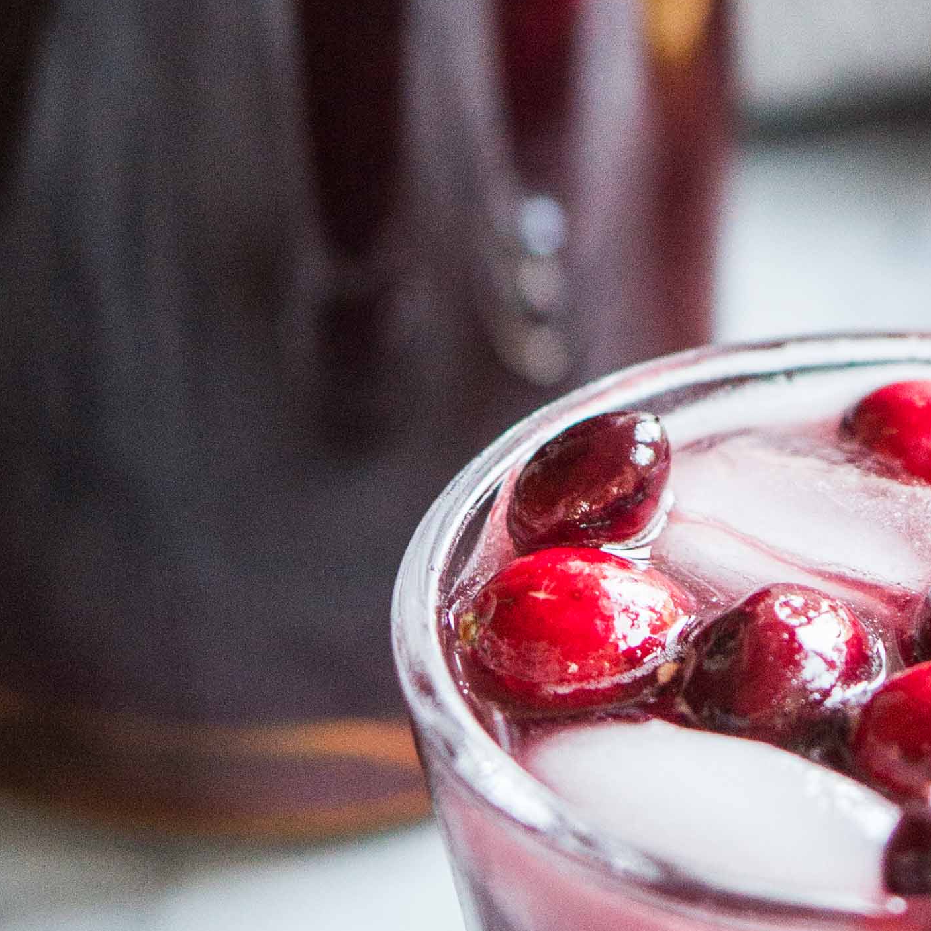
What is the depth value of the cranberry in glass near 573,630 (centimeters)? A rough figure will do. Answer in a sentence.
The cranberry in glass near 573,630 lies at roughly 49 centimeters from the camera.
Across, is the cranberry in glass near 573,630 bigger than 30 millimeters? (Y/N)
N
